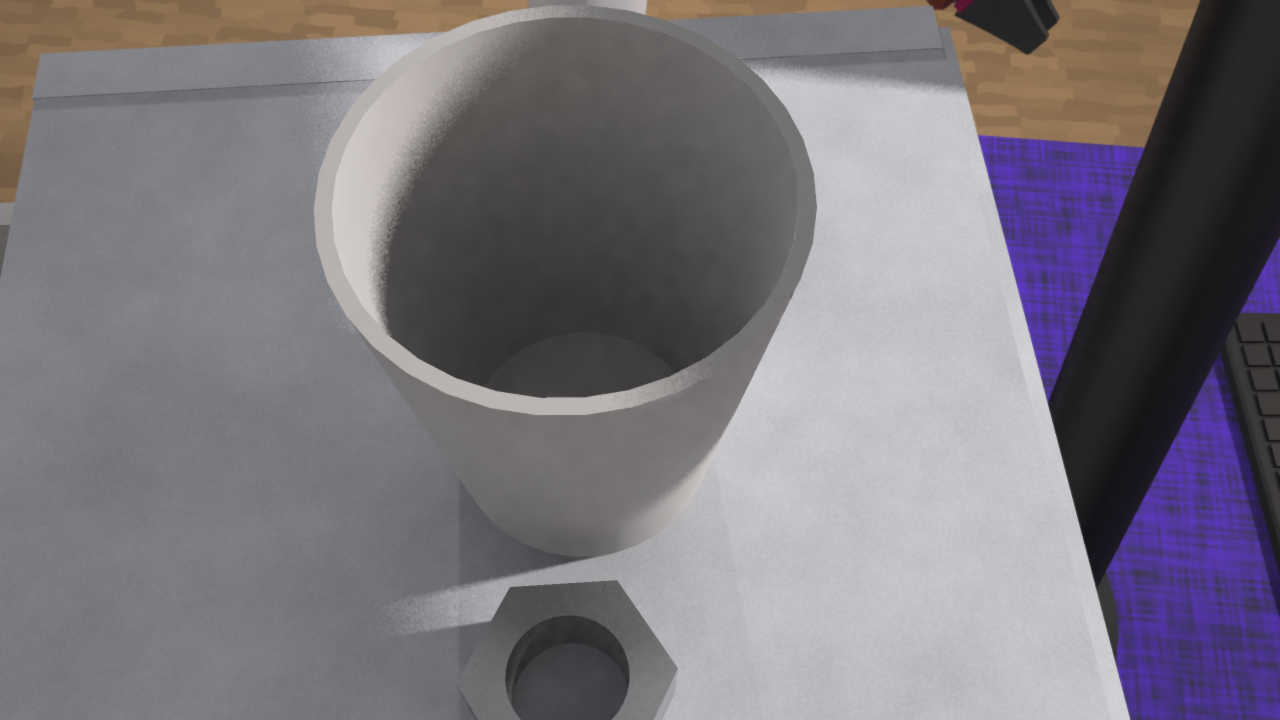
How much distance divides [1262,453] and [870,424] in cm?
65.1

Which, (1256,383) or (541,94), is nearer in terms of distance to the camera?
(541,94)

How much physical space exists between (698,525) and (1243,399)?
0.698 m

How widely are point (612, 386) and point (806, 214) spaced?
102 millimetres

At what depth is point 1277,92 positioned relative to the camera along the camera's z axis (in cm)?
34.1

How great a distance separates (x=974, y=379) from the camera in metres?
0.309

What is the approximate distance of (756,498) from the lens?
0.293 metres

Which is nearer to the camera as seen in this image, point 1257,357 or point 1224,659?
point 1224,659

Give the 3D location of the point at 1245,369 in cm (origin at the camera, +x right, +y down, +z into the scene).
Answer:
(41.8, 0.7, 87.3)

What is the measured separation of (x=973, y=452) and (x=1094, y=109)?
189.9cm

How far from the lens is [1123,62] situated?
2.080 m

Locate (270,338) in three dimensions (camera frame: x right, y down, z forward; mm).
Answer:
(-91, -5, 313)

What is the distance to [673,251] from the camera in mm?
275

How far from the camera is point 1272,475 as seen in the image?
32.89 inches

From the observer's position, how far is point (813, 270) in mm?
324

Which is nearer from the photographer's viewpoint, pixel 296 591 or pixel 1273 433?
pixel 296 591

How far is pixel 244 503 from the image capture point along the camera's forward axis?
0.292m

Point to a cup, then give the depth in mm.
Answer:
(569, 258), 287 mm
